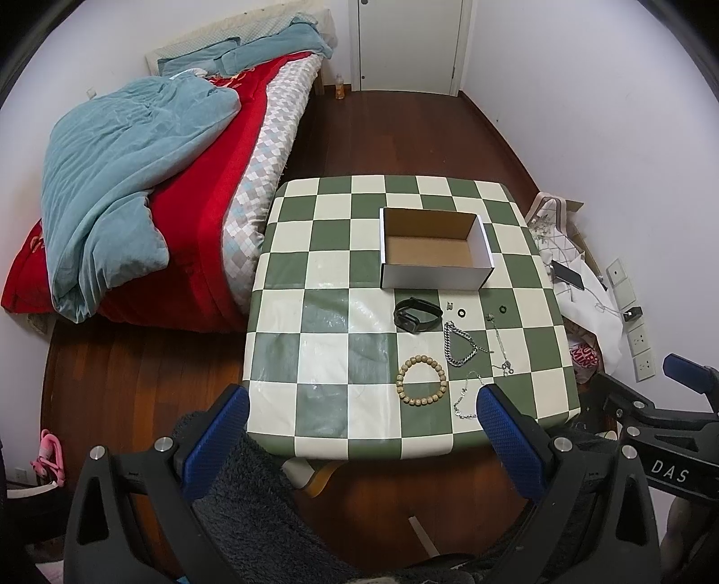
Query: is point (288,415) behind point (596,342) depth-wise
Result: no
Query: Camera distance of point (262,228) in metres? Tell me briefly.
Result: Point (262,228) sits about 0.577 m away.
Query: Estimate how far point (262,228) lies from point (596,342) in the physical scene. Use metres. Tell me briefly.
Result: Best guess: 0.983 m.
Query: Point (446,232) is less than 1 m from camera, true?
Result: yes
Query: Distance from point (507,183) to point (535,173) in metres? Tell me briefly.
Result: I'd say 0.184 m.
Query: Depth reading at point (503,282) in metres? Tell me briefly.
Result: The camera is 0.470 m from point (503,282).
Query: Camera-to-point (535,173) range in metres? Tell me briefly.
Result: 1.145 m from the camera.
